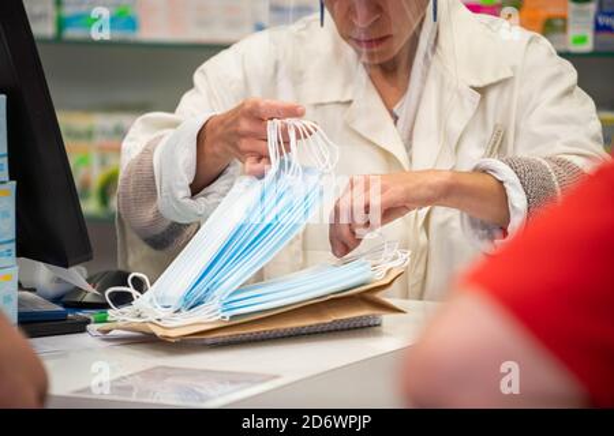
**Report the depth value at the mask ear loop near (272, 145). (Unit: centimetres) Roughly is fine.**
Around 154cm

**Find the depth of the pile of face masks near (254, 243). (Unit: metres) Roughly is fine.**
Around 1.44m

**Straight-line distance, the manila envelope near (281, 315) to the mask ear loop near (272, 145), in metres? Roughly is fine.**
Around 0.21m

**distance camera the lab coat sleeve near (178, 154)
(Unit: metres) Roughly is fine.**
Around 1.76m

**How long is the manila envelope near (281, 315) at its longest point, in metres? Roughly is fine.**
Around 0.28m

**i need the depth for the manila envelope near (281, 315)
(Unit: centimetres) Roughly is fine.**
Around 140cm

